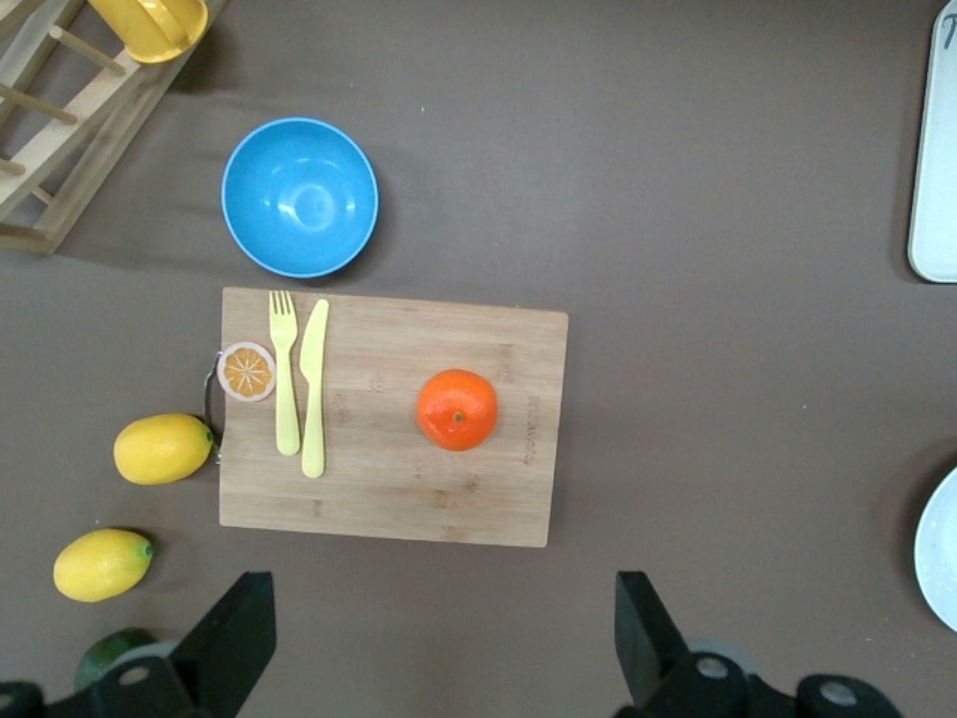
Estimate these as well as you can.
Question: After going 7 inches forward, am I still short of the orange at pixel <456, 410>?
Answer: Yep.

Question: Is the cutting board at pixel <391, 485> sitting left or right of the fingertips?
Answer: left

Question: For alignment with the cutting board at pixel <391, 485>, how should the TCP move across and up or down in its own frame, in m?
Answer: 0.081 to the left and 0.092 down

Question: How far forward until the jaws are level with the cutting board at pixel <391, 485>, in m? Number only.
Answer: 0.401

